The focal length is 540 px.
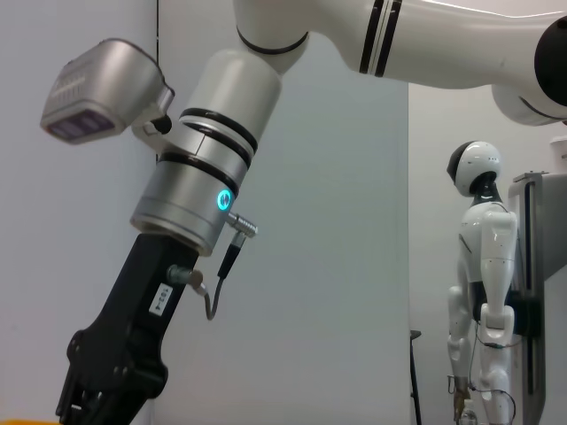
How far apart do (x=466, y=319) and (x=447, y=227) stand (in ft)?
1.726

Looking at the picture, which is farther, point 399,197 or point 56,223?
point 399,197

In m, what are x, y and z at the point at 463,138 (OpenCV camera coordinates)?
(0.880, -0.362, 2.568)

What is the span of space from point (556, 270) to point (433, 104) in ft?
3.628

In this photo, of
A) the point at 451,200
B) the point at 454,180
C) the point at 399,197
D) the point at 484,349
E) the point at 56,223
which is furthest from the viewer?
the point at 451,200

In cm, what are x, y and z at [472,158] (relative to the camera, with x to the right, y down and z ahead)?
(72.4, -21.2, 201.5)

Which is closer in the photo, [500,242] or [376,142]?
[376,142]

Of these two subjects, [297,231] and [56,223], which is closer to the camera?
[56,223]

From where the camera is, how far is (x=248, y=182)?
2.721 feet

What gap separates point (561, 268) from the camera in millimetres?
1813

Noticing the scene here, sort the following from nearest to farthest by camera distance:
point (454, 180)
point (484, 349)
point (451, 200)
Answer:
point (484, 349)
point (454, 180)
point (451, 200)

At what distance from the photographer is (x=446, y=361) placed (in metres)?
2.532

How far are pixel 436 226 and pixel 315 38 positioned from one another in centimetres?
192.7

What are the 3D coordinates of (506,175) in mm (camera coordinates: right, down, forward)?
(1057, -182, 2516)

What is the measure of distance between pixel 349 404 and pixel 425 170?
1.981 metres

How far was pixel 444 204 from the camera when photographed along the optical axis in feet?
8.433

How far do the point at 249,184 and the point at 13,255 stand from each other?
1.204 feet

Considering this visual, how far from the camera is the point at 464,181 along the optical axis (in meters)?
2.033

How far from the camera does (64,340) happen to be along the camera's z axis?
0.637 meters

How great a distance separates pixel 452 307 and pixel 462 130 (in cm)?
86.7

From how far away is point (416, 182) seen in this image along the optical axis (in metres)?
2.618

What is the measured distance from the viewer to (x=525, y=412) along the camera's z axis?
1848 millimetres

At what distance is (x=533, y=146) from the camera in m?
2.472
